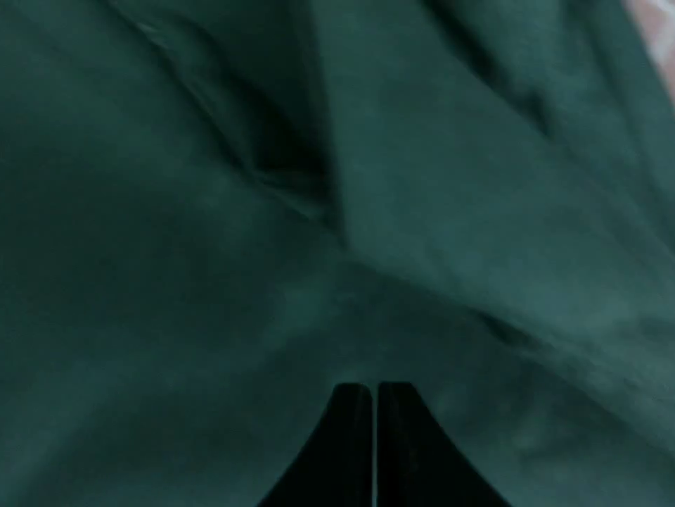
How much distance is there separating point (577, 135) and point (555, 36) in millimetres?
28

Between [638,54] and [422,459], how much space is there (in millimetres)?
140

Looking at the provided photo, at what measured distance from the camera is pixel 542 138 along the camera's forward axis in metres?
0.178

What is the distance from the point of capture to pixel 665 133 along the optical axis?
17.4 cm

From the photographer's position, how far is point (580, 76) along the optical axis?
6.99 inches

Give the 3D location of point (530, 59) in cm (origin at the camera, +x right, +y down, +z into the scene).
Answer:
(5.3, -5.3, 17.6)

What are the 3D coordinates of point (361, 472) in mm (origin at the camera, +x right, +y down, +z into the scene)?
(3, 29, 85)

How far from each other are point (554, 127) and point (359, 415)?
11.5cm

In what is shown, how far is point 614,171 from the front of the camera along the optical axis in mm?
179

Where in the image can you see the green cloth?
(103, 246)

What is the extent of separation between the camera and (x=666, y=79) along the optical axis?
17.3cm

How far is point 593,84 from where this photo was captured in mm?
178

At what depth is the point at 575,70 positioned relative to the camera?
0.177m

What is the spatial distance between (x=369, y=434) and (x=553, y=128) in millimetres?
117

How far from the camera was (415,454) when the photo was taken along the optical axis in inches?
3.40
